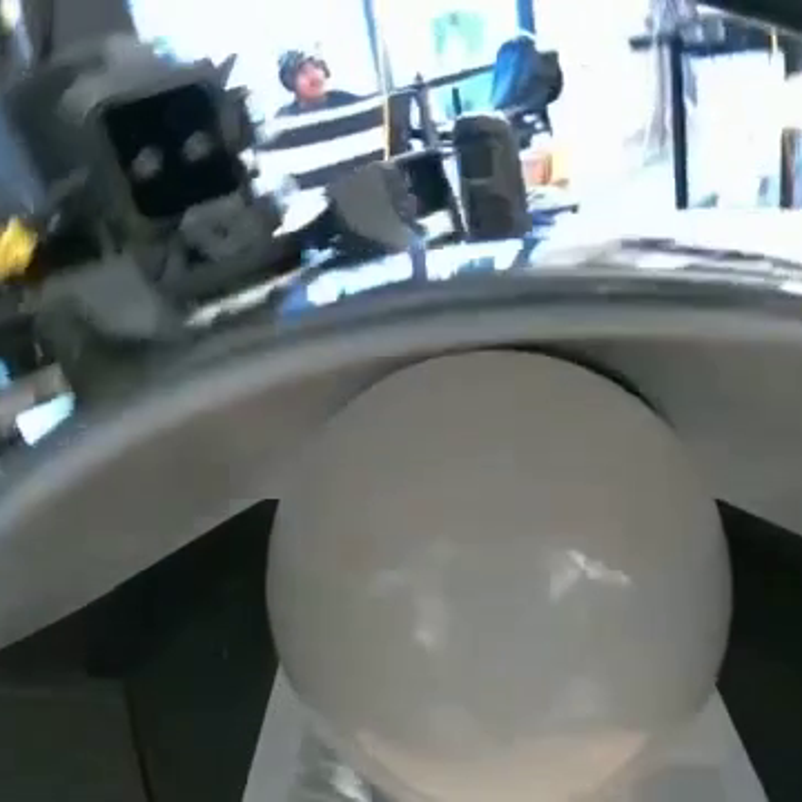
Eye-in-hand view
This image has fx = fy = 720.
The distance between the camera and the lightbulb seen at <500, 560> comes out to 3.0 inches.
